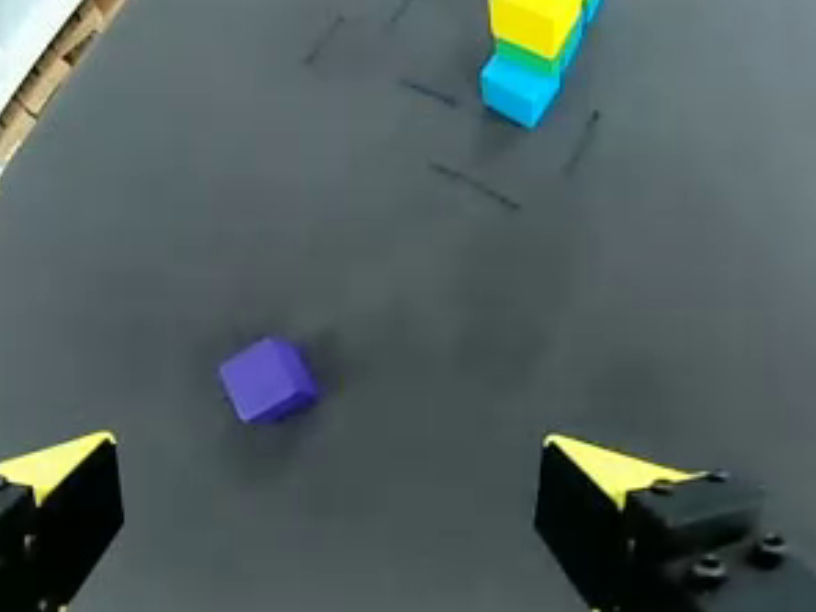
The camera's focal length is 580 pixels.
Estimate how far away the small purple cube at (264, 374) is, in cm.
26.6
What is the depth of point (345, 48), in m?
0.333
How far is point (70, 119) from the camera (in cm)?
39.1
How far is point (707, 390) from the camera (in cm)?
21.8
